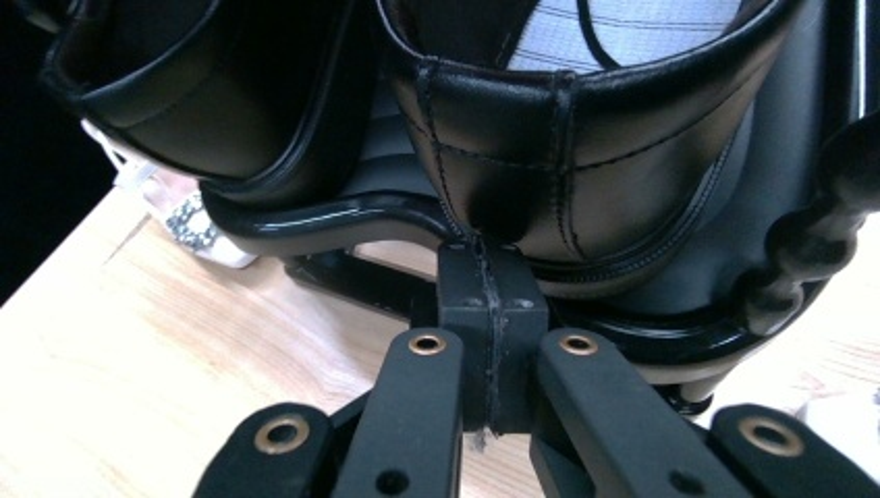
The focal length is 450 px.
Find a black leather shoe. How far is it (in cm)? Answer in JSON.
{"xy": [200, 77], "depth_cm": 13.9}
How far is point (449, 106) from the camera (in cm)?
7.5
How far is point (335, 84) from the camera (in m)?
0.18
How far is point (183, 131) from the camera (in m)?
0.15
